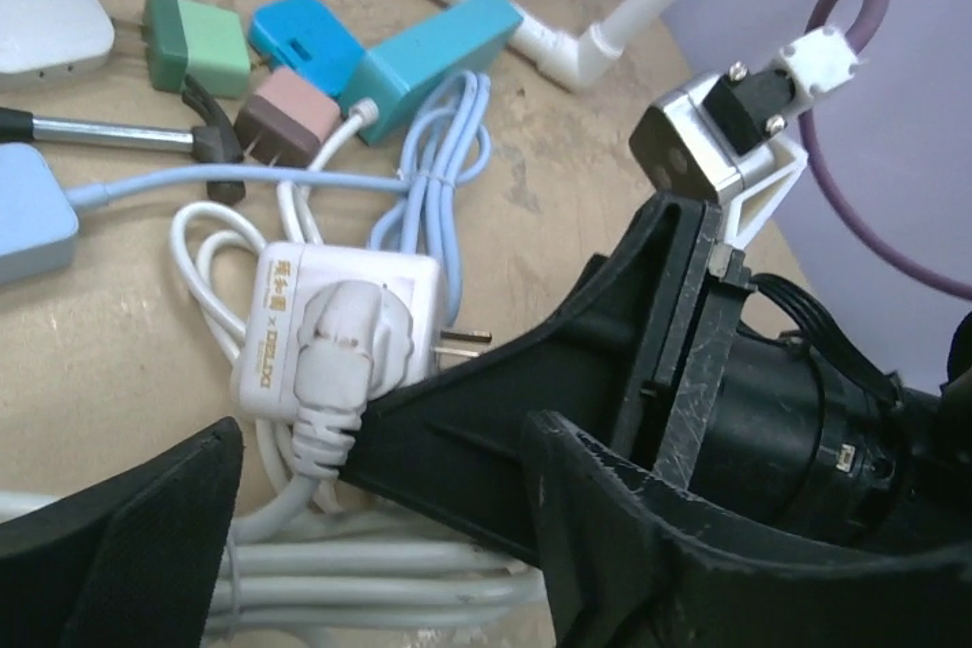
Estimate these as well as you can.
Turn the photo upside down with a half-turn. Is the blue adapter seen at (456,41) then to the right or left of the mint green plug? -> left
By the rule that equal-sized things look smaller with distance, which of two equal-sized objects at these positions would seem smallest, the white adapter seen at (22,40) or the blue adapter seen at (456,41)? -> the blue adapter
Rotate this picture by 180°. Which side is the mint green plug on relative to the blue adapter seen at (456,41), left or right? -> right
Say someone nudges the white adapter seen at (22,40) straight away from the middle of the picture. Would it slide left or right? -> left
Imagine walking toward the camera from a point far beyond both objects along its line of sight. Which would you reach first, the white adapter seen at (22,40) or the blue adapter seen at (456,41)? -> the blue adapter
